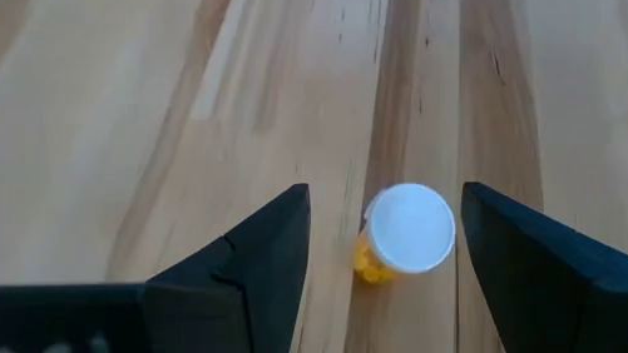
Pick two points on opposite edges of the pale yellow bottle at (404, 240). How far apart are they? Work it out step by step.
True size ≈ 2.6 cm
Edge pixels: (404, 184), (404, 274)
Apparent size = 274 - 184 = 90 px
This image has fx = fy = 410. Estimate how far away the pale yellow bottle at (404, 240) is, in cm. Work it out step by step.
Distance from the camera = focal length × true size / apparent size = 410 × 2.6 / 90 = 11.8 cm
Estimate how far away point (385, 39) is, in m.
0.23
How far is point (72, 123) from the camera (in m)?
0.18
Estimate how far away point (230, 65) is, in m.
0.21
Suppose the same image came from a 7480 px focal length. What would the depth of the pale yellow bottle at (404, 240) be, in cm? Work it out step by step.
Distance from the camera = focal length × true size / apparent size = 7480 × 2.6 / 90 = 216.1 cm
